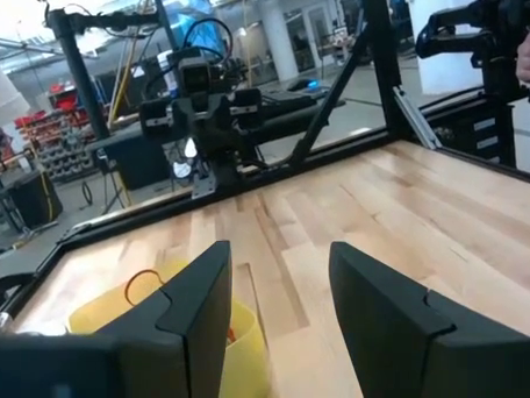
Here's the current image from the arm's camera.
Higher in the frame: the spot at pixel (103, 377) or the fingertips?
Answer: the fingertips
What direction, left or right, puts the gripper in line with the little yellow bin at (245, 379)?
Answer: left
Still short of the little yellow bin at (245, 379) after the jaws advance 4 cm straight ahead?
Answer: yes
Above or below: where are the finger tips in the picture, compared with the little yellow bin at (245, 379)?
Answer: above
